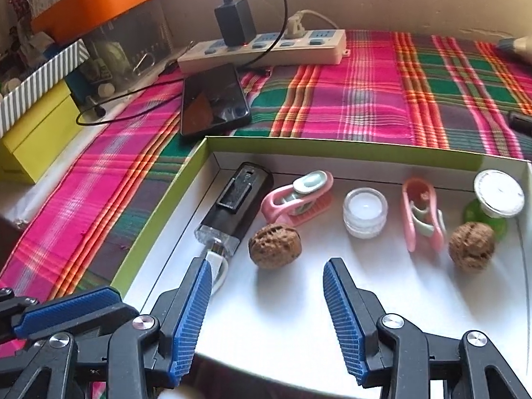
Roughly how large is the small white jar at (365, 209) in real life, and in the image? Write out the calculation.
Actual span ≈ 3.2 cm
Opposite edges: (365, 187), (365, 239)
Span in the image = 239 - 187 = 52 px
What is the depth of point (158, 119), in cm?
34.6
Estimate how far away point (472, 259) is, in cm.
12.4
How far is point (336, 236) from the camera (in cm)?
17.8
